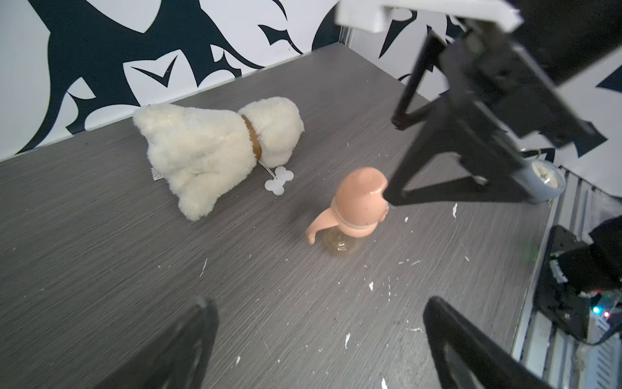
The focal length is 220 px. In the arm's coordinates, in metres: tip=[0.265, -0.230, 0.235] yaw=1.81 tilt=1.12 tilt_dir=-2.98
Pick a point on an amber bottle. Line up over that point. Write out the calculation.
Amber bottle: at (341, 246)
Going straight down, the gripper lands at: (289, 343)
Offset right in the picture ≈ 0.072 m
Offset up in the picture ≈ 0.119 m
Picture right, in the arm's axes = (cos(yaw), sin(yaw)) = (cos(1.81), sin(1.81)) = (-0.237, 0.972)
Picture up, in the arm's axes = (-sin(yaw), cos(yaw)) = (-0.972, -0.237)
Move = offset right × picture right + offset up × picture up = 0.072 × (-0.237, 0.972) + 0.119 × (-0.972, -0.237) = (-0.133, 0.042) m
New position = tip + move = (0.265, -0.230) + (-0.133, 0.042) = (0.132, -0.188) m
Distance to move = √((-0.133)² + 0.042²) = 0.139 m
Lined up before the move (within 0.02 m)? 0.139 ≥ 0.02, so no
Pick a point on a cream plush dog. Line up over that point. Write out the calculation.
Cream plush dog: at (214, 148)
Going straight down, the gripper lands at: (289, 343)
Offset right in the picture ≈ -0.121 m
Offset up in the picture ≈ 0.200 m
Picture right, in the arm's axes = (cos(yaw), sin(yaw)) = (cos(1.81), sin(1.81)) = (-0.237, 0.972)
Picture up, in the arm's axes = (-sin(yaw), cos(yaw)) = (-0.972, -0.237)
Move = offset right × picture right + offset up × picture up = -0.121 × (-0.237, 0.972) + 0.200 × (-0.972, -0.237) = (-0.166, -0.165) m
New position = tip + move = (0.265, -0.230) + (-0.166, -0.165) = (0.099, -0.395) m
Distance to move = √((-0.166)² + (-0.165)²) = 0.234 m
Lined up before the move (within 0.02 m)? 0.234 ≥ 0.02, so no
